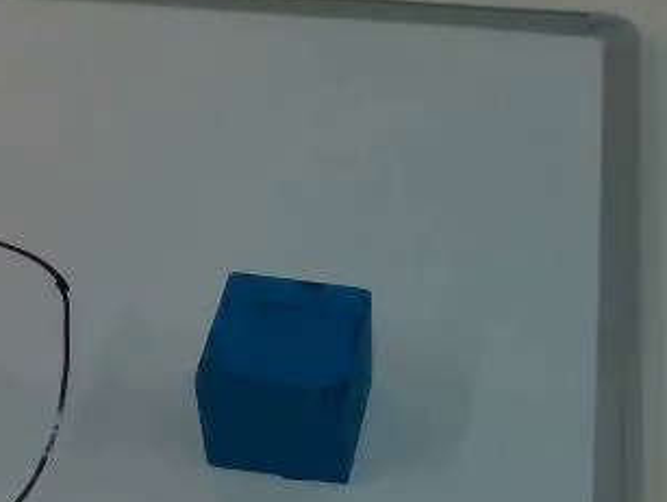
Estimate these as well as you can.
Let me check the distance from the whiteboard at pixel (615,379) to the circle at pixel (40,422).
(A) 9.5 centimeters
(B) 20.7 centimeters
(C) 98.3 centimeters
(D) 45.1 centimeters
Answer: B
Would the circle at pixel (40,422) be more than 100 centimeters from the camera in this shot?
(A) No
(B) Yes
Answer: A
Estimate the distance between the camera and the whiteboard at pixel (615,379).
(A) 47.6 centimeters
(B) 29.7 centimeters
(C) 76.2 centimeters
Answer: A
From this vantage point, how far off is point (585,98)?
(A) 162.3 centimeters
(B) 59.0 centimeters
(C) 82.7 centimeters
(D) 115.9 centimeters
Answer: B
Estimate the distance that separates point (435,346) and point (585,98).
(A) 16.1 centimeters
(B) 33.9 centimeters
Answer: A
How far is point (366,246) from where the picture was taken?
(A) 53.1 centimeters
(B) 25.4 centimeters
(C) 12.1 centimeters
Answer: A
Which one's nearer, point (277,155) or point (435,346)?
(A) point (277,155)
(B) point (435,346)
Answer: B
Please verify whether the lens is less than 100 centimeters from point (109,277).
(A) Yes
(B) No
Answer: A
